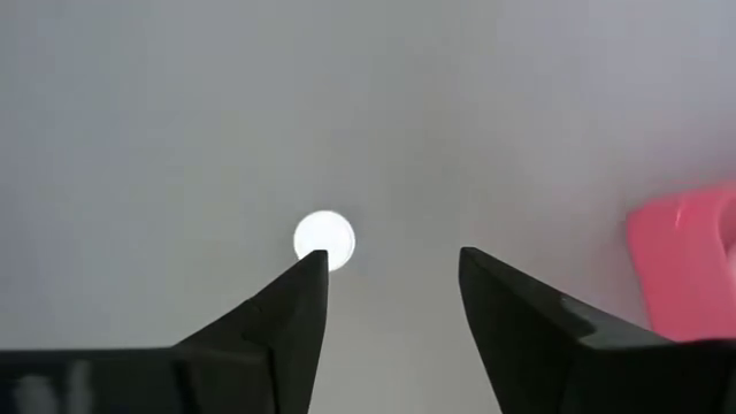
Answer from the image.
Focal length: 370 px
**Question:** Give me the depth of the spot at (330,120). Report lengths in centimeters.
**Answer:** 20

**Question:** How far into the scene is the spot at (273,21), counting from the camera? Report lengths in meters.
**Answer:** 0.20

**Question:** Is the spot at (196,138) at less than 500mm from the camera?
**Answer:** Yes

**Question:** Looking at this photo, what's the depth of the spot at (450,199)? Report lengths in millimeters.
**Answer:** 203

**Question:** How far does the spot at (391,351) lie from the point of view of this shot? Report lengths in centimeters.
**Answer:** 21

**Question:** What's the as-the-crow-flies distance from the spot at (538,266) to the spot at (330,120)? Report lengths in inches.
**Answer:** 5

